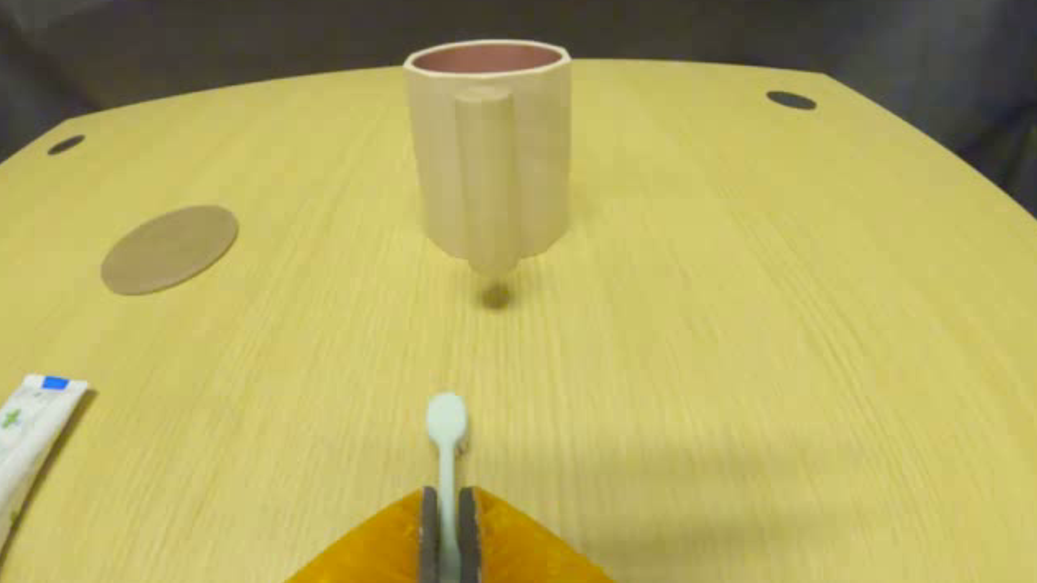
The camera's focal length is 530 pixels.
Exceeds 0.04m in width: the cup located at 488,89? yes
